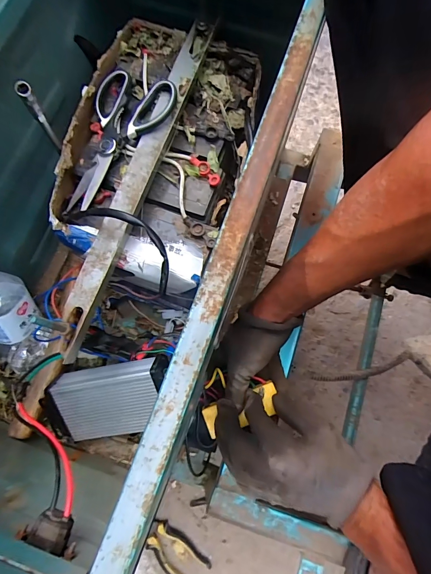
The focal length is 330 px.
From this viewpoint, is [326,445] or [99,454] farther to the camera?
[99,454]

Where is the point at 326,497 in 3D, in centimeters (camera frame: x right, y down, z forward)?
(10.2, 19.4, 30.8)

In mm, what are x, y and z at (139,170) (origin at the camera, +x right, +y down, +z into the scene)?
(-90, -139, 395)

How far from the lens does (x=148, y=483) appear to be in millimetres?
192

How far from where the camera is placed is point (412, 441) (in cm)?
74.8

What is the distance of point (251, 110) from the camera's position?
1.335 feet

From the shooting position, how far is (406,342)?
79.4 cm

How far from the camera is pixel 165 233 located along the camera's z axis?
38.5 cm

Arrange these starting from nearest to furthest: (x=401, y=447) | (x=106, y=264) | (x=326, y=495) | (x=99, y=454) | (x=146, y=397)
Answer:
(x=326, y=495) < (x=106, y=264) < (x=146, y=397) < (x=99, y=454) < (x=401, y=447)

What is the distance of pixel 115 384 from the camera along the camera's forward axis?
411 mm

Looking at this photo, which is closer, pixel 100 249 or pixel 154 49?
pixel 100 249

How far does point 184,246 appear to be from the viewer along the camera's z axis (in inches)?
14.24

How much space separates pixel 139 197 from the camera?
0.389 metres

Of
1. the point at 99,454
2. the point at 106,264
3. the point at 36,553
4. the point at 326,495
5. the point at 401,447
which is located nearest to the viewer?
the point at 36,553

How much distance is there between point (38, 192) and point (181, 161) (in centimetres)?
21.5

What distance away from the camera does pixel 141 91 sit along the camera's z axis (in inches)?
17.14

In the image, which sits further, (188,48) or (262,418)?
(188,48)

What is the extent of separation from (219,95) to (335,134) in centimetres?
22.2

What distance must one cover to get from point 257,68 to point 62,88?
0.256 meters

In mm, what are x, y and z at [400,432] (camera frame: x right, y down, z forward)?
(418, 328, 755)

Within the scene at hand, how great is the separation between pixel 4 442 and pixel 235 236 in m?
0.379

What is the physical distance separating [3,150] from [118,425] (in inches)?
14.38

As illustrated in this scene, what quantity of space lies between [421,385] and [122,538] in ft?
2.606
